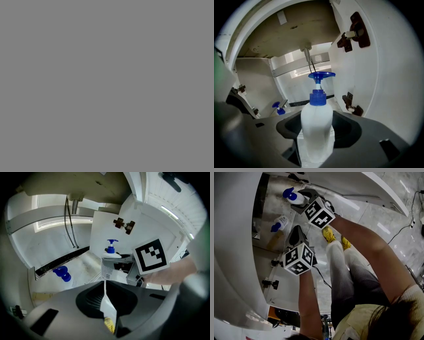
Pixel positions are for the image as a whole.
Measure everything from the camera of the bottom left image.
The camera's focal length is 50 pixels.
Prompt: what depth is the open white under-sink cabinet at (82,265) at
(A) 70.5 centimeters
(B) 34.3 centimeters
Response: (B) 34.3 centimeters

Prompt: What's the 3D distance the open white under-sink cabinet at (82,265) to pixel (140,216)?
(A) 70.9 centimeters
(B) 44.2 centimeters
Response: (B) 44.2 centimeters

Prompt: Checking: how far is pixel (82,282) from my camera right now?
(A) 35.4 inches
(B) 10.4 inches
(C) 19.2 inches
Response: (B) 10.4 inches

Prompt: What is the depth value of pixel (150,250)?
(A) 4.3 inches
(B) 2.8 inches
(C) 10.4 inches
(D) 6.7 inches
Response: (B) 2.8 inches

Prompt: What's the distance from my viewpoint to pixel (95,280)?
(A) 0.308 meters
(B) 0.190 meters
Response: (A) 0.308 meters

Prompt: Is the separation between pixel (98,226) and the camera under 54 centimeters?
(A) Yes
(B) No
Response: (A) Yes

